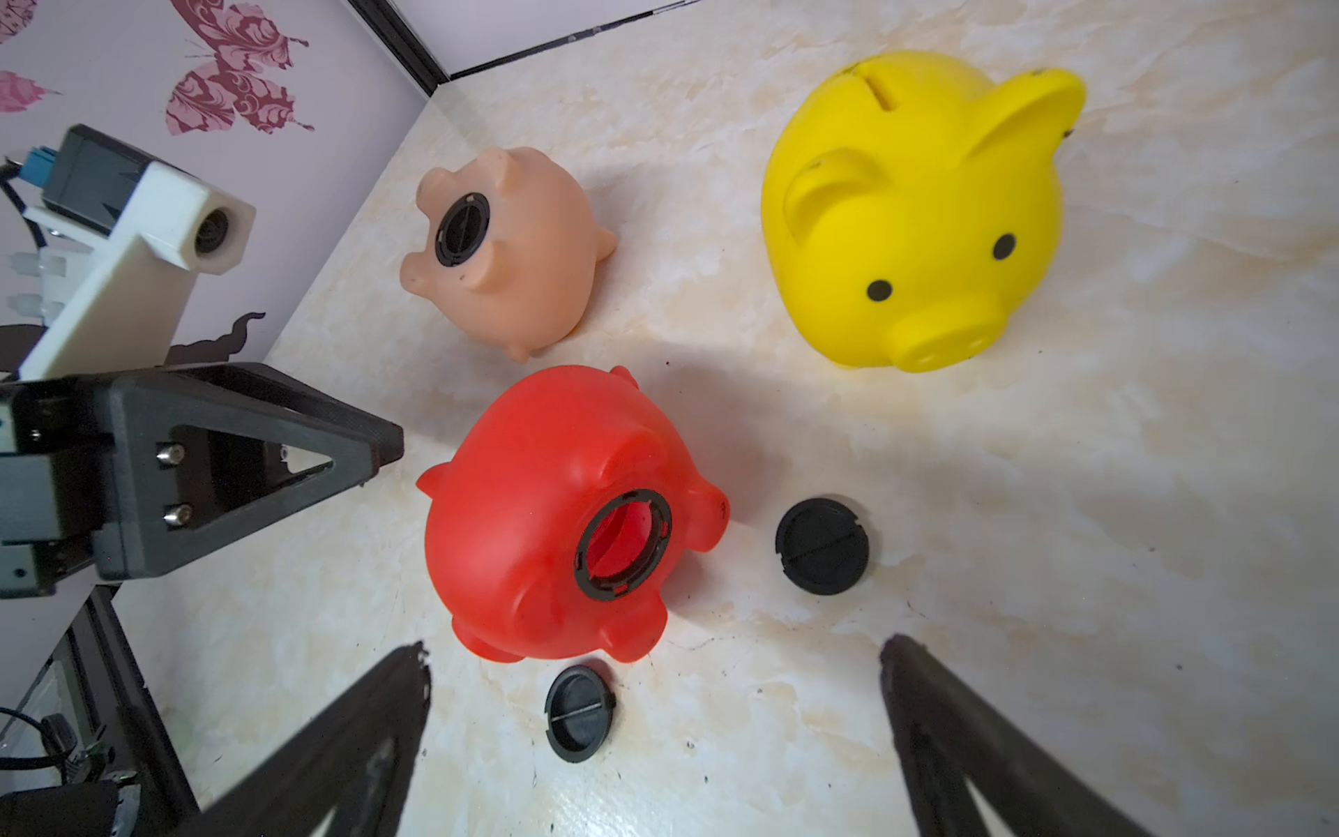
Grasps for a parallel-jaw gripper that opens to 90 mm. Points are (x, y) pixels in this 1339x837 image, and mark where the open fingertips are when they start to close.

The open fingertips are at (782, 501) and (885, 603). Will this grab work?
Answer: No

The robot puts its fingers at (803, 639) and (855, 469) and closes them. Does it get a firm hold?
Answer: Yes

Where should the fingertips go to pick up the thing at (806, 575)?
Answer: [[808, 615], [825, 483]]

